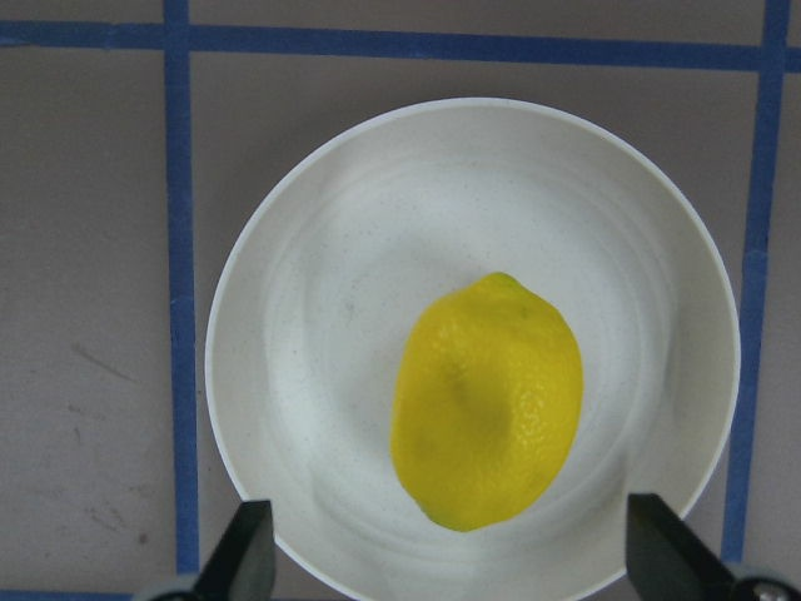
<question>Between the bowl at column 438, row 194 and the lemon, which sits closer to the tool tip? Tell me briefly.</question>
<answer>Go with the lemon.</answer>
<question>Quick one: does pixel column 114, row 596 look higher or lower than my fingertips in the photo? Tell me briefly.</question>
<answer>In the photo, pixel column 114, row 596 appears lower than the fingertips.</answer>
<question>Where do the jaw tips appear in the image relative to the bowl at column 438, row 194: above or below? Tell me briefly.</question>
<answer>In the image, the jaw tips are below the bowl at column 438, row 194.</answer>
